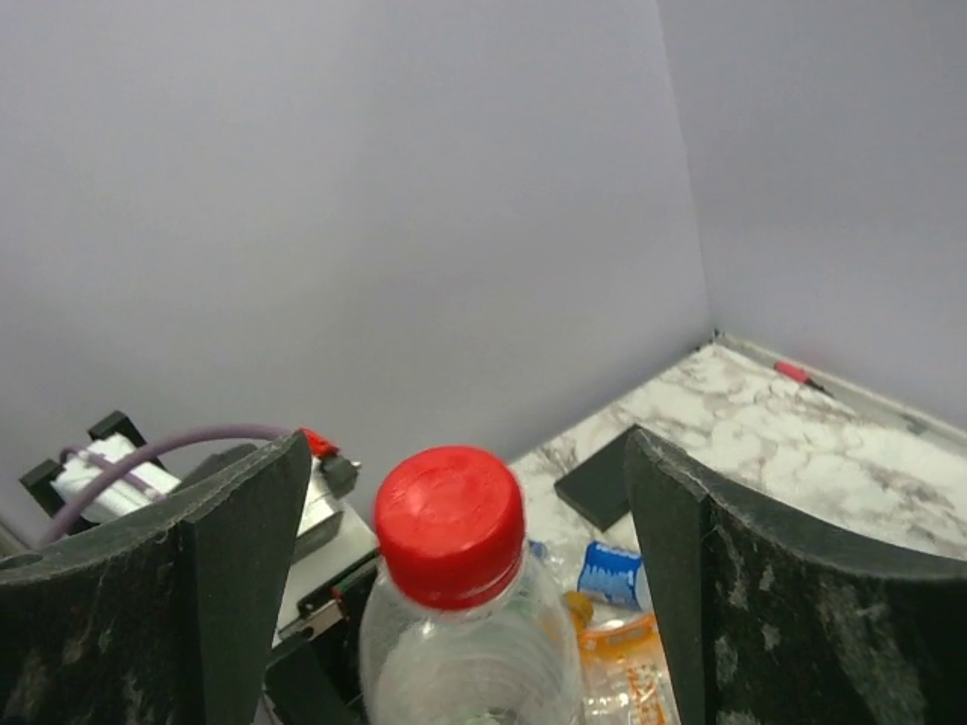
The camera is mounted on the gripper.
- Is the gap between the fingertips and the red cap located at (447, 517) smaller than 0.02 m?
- no
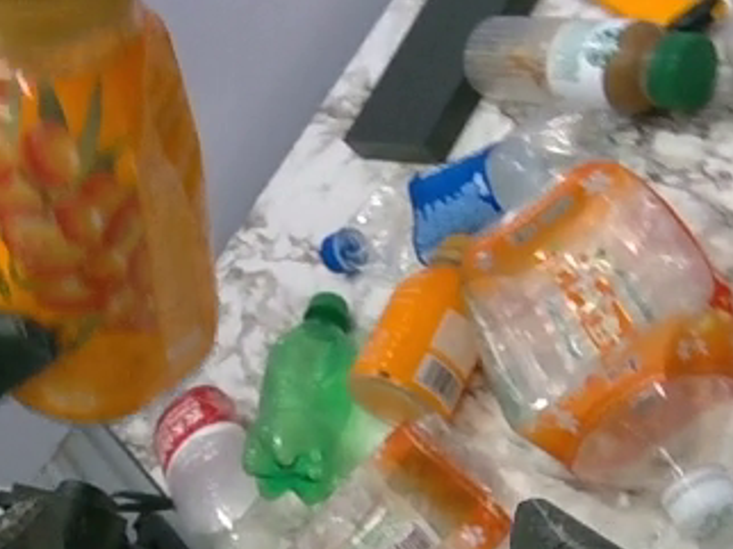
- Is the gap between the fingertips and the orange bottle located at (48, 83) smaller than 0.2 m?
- yes
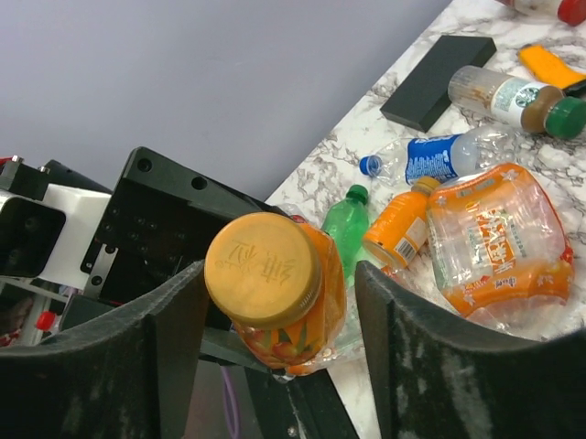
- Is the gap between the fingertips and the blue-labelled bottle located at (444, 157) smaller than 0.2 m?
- no
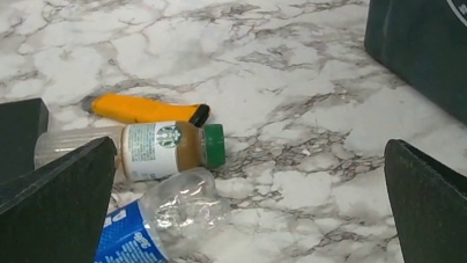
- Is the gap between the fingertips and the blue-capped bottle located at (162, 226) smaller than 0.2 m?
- no
